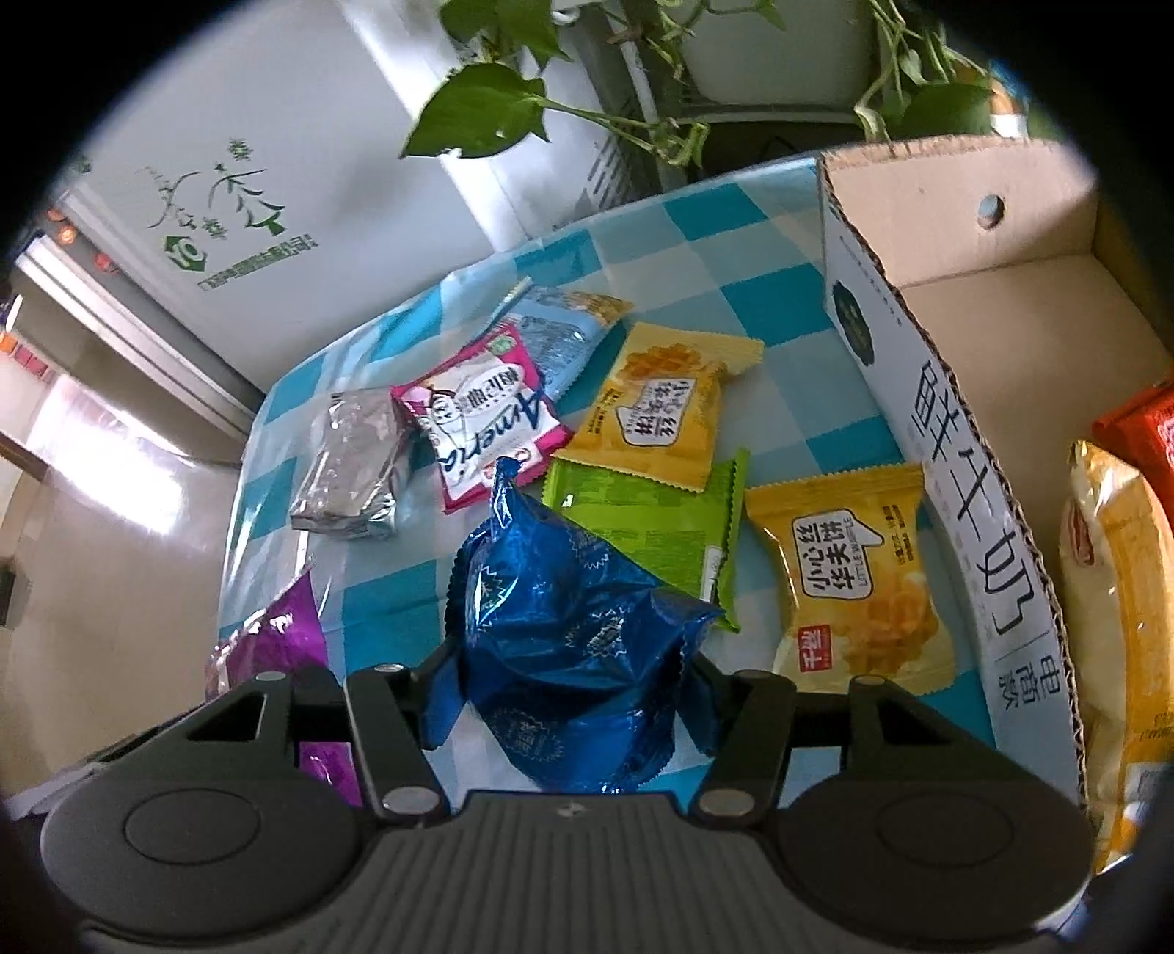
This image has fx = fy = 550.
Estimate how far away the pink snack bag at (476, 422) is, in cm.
25.5
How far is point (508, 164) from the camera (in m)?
0.341
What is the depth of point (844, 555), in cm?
16.9
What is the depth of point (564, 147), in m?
0.407
